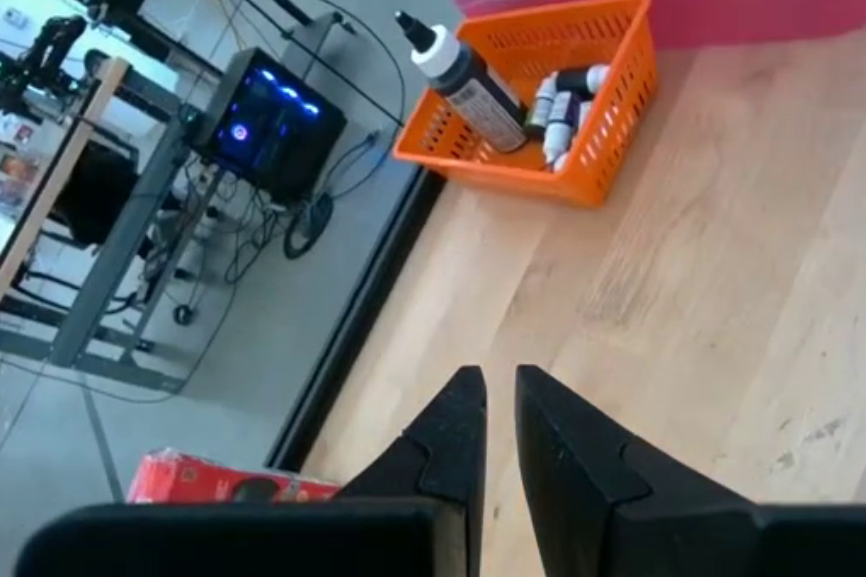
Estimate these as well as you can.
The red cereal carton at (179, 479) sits 0.246 meters from the gripper's fingertips.
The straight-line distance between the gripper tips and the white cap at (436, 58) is 0.262 meters.
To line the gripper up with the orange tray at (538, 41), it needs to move 0.050 meters right.
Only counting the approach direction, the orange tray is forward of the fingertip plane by 0.287 meters.
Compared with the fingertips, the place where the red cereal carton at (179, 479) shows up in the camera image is lower.
